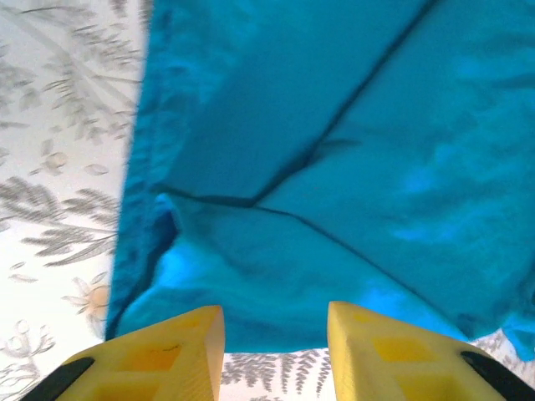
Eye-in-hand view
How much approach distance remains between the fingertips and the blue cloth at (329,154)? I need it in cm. 14.6 cm
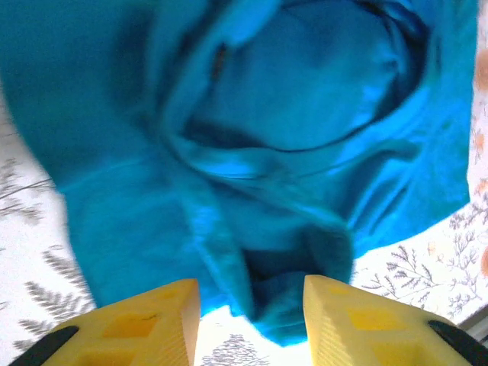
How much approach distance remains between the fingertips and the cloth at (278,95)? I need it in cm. 10.0 cm
